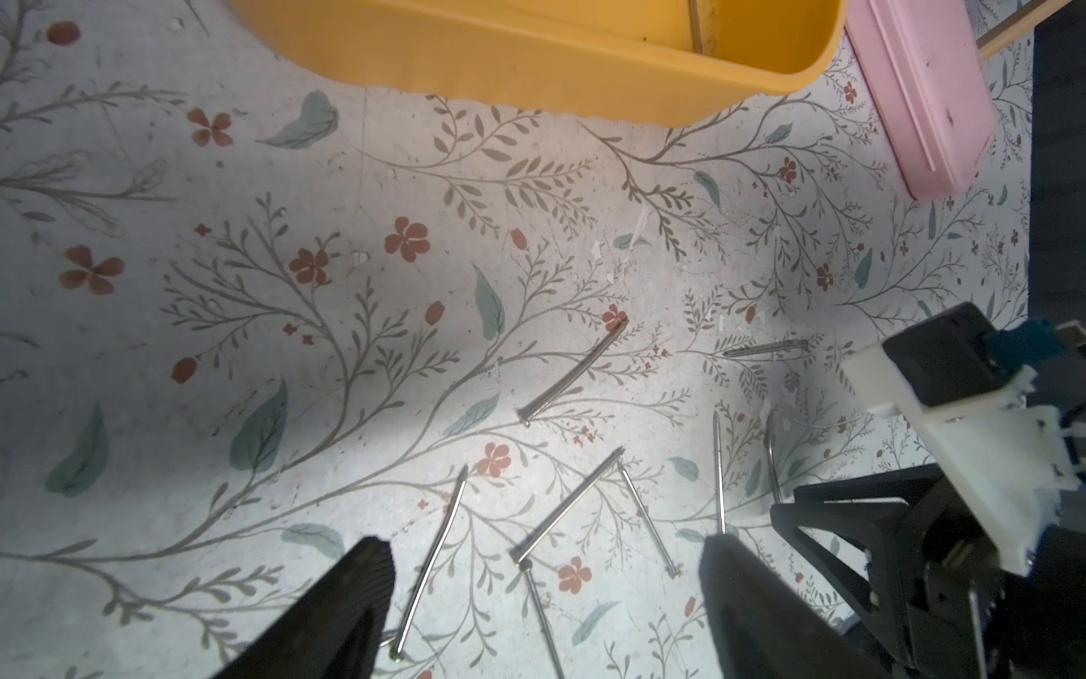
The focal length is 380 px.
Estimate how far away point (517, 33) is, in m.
0.109
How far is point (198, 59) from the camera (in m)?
0.124
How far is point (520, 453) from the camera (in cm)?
17.5
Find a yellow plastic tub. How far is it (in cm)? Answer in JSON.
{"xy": [586, 57], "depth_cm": 12.3}
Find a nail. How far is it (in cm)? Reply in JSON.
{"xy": [601, 470], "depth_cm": 19.1}
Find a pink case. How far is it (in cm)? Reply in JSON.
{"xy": [914, 43], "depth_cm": 24.9}
